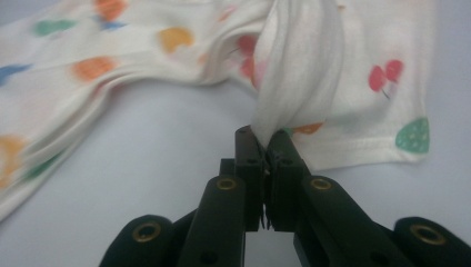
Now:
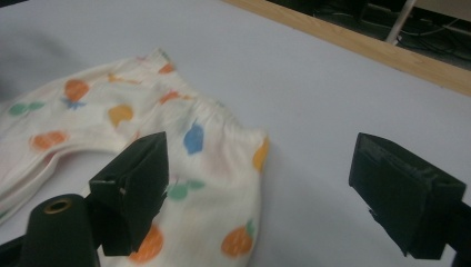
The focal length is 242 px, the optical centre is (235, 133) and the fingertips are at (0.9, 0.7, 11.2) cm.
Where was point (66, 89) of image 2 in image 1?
[97, 4]
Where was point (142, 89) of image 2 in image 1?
[200, 6]
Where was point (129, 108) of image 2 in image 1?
[186, 31]
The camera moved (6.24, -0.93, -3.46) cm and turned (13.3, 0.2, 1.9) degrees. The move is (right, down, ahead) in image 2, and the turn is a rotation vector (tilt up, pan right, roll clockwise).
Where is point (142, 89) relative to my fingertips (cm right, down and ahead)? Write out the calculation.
Same point in image 1: (200, 6)
Lens distortion: small
Corrected for the turn = (200, 6) rotated by (-13.3, -0.2, -1.9) degrees = (199, 72)
Shift in x = 199 − 142 = 57 px
Pixels from centre = 199 − 235 = -36 px
Depth = (focal length × move right − pixels from centre × move ahead) ÷ shift = (242 × 6.24 − (-36) × (-3.46)) ÷ 57 = (1510.08 − 124.56) ÷ 57 = 1385.52 ÷ 57 = 24.3 cm
Right of the camera = (x − centre x) × depth ÷ focal length = (142 − 235) × 24.3 ÷ 242 = -9.3 cm
Down from the camera = (y − centre y) × depth ÷ focal length = (89 − 133) × 24.3 ÷ 242 = -4.4 cm
From the fingertips = (right, down, depth) − fingertips = (-9.3, -4.4, 24.3) − (0.9, 0.7, 11.2) = (-10.2, -5.1, 13.1) cm
Between the fingers? no
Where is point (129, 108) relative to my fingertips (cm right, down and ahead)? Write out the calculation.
Same point in image 1: (186, 31)
Lens distortion: small
Corrected for the turn = (186, 31) rotated by (-13.3, -0.2, -1.9) degrees = (186, 94)
Shift in x = 186 − 129 = 57 px
Pixels from centre = 186 − 235 = -49 px
Depth = (focal length × move right − pixels from centre × move ahead) ÷ shift = (242 × 6.24 − (-49) × (-3.46)) ÷ 57 = (1510.08 − 169.54) ÷ 57 = 1340.54 ÷ 57 = 23.5 cm
Right of the camera = (x − centre x) × depth ÷ focal length = (129 − 235) × 23.5 ÷ 242 = -10.3 cm
Down from the camera = (y − centre y) × depth ÷ focal length = (108 − 133) × 23.5 ÷ 242 = -2.4 cm
From the fingertips = (right, down, depth) − fingertips = (-10.3, -2.4, 23.5) − (0.9, 0.7, 11.2) = (-11.2, -3.1, 12.3) cm
Between the fingers? no
